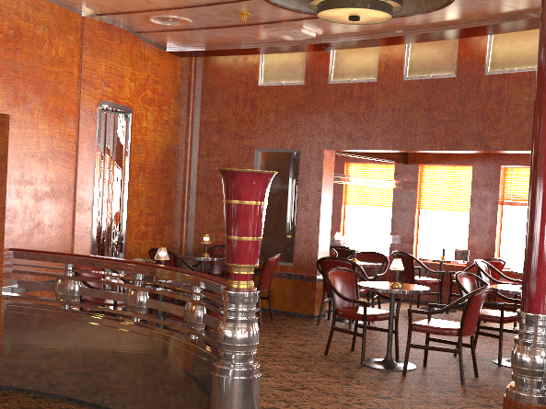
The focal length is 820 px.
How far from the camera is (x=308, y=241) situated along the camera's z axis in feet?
32.5

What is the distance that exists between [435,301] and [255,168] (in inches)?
139

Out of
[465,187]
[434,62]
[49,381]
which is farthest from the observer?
[465,187]

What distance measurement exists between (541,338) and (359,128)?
498cm

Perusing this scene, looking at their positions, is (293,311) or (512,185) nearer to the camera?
(293,311)

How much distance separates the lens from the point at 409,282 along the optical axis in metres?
11.0

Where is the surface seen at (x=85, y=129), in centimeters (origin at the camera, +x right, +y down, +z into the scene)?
(-190, -76, 823)

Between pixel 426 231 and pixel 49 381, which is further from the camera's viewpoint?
pixel 426 231

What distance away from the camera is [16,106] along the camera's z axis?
7197 mm

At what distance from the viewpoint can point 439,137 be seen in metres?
8.90

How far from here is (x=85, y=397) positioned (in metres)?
6.81

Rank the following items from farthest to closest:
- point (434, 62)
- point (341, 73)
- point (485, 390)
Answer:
point (341, 73) > point (434, 62) > point (485, 390)

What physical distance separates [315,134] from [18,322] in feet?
14.2

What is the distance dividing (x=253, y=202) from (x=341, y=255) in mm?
5654

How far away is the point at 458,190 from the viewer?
464 inches

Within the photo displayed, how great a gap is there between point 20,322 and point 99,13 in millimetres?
3201

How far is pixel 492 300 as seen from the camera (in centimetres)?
1137

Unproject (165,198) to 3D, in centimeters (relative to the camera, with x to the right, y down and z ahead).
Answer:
(-135, -7, 1020)

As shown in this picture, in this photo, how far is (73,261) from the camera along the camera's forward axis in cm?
697

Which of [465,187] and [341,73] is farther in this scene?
[465,187]

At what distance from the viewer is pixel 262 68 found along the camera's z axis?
1034 centimetres

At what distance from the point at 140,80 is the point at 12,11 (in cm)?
244

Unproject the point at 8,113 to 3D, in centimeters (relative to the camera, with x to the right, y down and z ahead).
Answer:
(-231, -80, 711)
